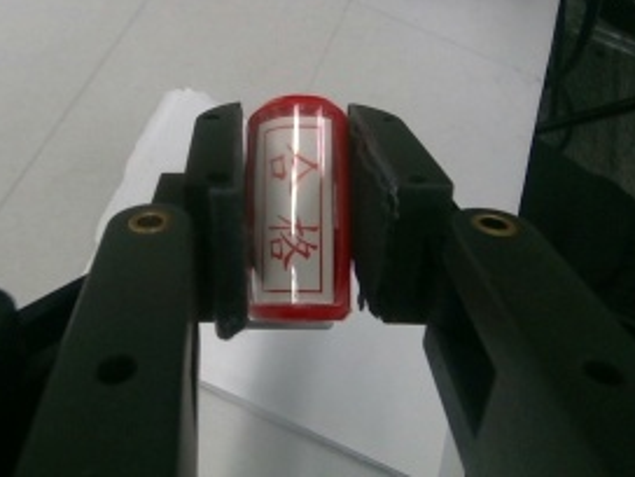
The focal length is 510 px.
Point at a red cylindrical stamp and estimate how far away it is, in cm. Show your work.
Position in the image: (297, 127)
Endpoints: (295, 96), (299, 318)
Size in the image = √((299 − 295)² + (318 − 96)²) = 222 px
Physical size ≈ 4.6 cm
Depth = focal length × physical size ÷ size in the image = 510 × 4.6 ÷ 222 = 10.6 cm
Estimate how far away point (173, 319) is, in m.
0.061
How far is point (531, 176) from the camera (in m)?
0.356
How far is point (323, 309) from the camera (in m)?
0.100
